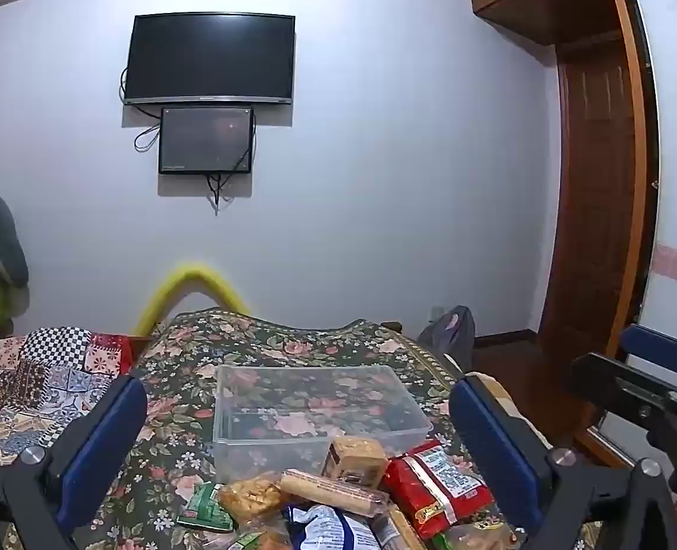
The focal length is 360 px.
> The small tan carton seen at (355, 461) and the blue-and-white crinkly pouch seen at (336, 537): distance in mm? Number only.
92
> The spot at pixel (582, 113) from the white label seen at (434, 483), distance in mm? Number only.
2308
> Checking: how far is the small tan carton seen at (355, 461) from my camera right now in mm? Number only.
333
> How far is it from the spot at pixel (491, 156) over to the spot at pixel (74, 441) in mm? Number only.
2146
